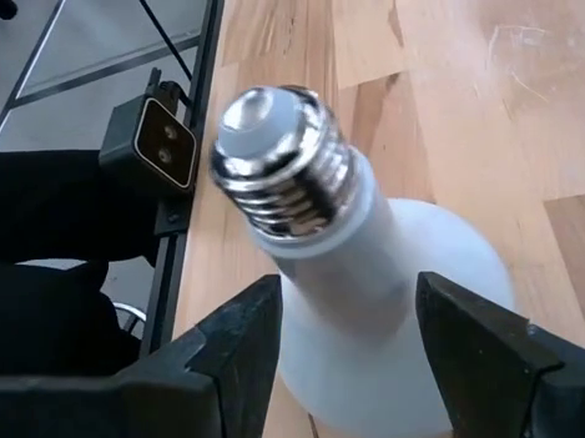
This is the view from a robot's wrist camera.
Camera-relative depth: does the lightbulb @ (348, 300) move closer or farther to get to the black frame rail @ (164, 292)? Answer: Farther
In the picture, do the jaws of the gripper sit to the left or to the right of the black frame rail @ (164, 292)? Answer: Right
In the photo, is the lightbulb @ (348, 300) right or left of the black frame rail @ (164, 292)? Answer: Right
